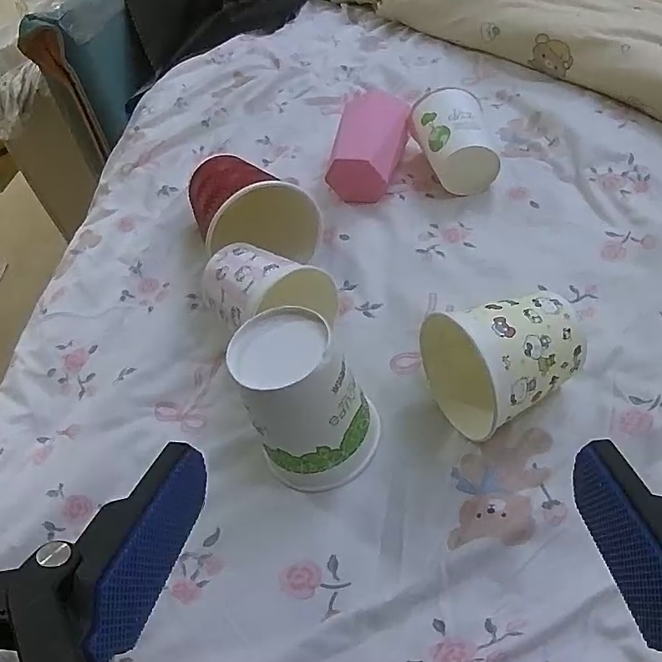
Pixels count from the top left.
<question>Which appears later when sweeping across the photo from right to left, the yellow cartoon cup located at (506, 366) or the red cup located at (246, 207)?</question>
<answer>The red cup.</answer>
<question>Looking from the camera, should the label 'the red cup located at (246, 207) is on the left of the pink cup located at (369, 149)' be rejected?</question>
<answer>No.</answer>
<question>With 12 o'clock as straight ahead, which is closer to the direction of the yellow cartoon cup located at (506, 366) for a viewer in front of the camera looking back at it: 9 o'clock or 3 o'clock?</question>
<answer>9 o'clock.</answer>
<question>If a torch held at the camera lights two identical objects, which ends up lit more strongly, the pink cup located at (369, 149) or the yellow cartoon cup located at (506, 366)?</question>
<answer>The yellow cartoon cup.</answer>
